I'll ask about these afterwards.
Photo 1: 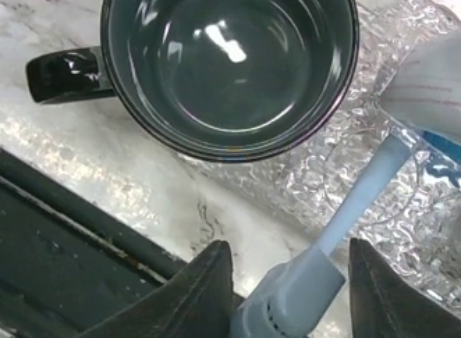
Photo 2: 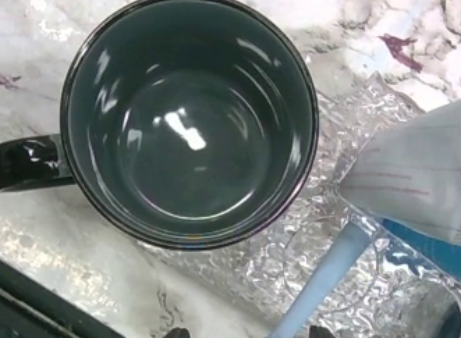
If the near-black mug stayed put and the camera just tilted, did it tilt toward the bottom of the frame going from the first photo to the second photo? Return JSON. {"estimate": "no"}
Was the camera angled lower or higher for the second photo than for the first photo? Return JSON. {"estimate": "higher"}
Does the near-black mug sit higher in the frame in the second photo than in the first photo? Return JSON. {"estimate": "no"}
